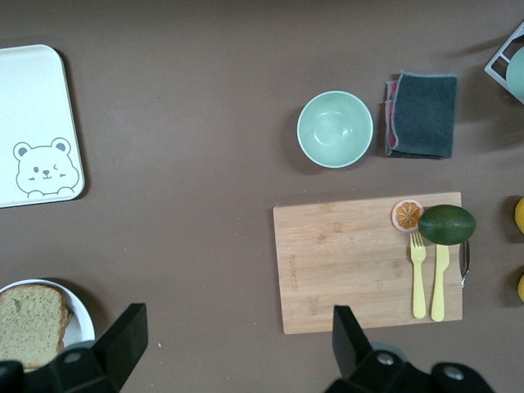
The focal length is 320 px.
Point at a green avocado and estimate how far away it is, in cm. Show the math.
Position in the image: (444, 224)
Edges: (447, 205), (447, 244)
Size in pixels = 244 − 205 = 39 px
Physical size ≈ 6.3 cm
Distance from the camera = focal length × physical size ÷ size in pixels = 320 × 6.3 ÷ 39 = 51.7 cm
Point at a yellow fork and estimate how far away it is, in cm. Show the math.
Position in the image: (417, 247)
Edges: (417, 232), (417, 318)
Size in pixels = 318 − 232 = 86 px
Physical size ≈ 15.8 cm
Distance from the camera = focal length × physical size ÷ size in pixels = 320 × 15.8 ÷ 86 = 58.8 cm
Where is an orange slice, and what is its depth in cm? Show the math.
Position in the image: (406, 213)
Edges: (400, 230), (411, 200)
Size in pixels = √((411 − 400)² + (230 − 200)²) = 32 px
Physical size ≈ 5.5 cm
Distance from the camera = focal length × physical size ÷ size in pixels = 320 × 5.5 ÷ 32 = 55.0 cm
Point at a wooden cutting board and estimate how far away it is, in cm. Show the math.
Position in the image: (342, 254)
Edges: (366, 199), (377, 326)
Size in pixels = √((377 − 366)² + (326 − 199)²) = 127 px
Physical size ≈ 23.6 cm
Distance from the camera = focal length × physical size ÷ size in pixels = 320 × 23.6 ÷ 127 = 59.5 cm
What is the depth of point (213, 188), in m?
0.567
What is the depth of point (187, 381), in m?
0.611
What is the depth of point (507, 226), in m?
0.566
